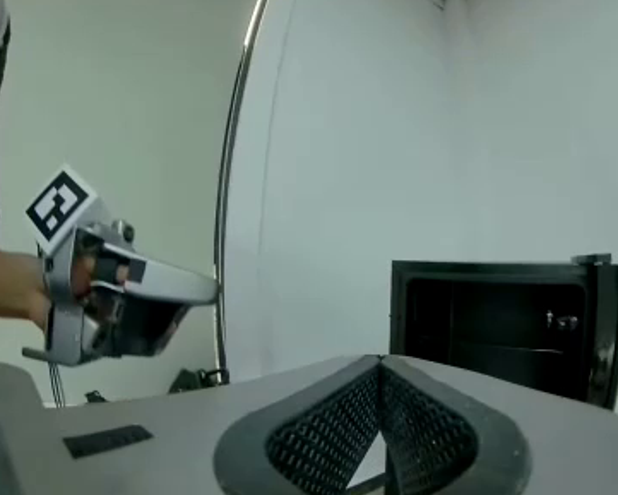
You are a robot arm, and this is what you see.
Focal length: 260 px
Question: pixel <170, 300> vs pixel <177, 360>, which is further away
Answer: Pixel <177, 360>

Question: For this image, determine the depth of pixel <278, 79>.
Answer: 79.2 cm

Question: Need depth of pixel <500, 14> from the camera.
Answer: 74.2 cm

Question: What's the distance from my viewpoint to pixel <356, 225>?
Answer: 87.5 cm

